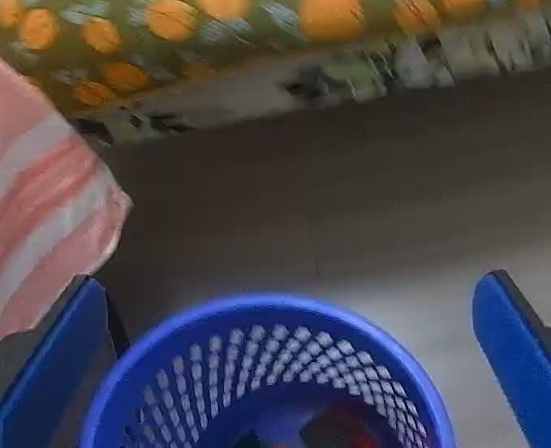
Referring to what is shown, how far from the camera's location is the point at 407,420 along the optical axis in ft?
1.210

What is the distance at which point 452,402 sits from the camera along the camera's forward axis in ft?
1.708

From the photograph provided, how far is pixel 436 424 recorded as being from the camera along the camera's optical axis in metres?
0.284

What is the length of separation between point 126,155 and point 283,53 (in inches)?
19.49

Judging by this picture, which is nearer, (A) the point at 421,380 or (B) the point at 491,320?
(B) the point at 491,320

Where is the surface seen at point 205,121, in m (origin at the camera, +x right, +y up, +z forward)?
(-0.086, 0.124, 0.598)

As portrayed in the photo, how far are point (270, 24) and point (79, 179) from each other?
0.227m

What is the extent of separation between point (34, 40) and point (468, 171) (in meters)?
0.576

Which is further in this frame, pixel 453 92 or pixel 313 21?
pixel 453 92

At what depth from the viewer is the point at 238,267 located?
67.0cm

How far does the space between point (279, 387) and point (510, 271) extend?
323 millimetres

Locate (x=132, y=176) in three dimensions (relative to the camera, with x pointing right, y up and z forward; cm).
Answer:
(-23.3, 7.4, 79.0)

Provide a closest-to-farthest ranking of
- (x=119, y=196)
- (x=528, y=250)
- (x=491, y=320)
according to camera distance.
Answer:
1. (x=491, y=320)
2. (x=119, y=196)
3. (x=528, y=250)

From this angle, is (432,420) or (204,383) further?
(204,383)

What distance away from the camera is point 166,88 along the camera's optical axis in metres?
0.447

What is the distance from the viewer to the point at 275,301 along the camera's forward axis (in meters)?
0.352

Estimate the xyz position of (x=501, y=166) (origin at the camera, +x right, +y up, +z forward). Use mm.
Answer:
(324, 75, 664)

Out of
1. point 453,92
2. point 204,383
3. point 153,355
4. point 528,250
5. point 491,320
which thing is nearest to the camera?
point 491,320

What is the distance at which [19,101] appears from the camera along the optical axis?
0.356m

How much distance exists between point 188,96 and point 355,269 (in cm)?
29.8

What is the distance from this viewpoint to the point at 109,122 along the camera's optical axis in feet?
1.917

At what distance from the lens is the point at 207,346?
39.3cm

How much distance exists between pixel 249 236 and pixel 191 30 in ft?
1.170
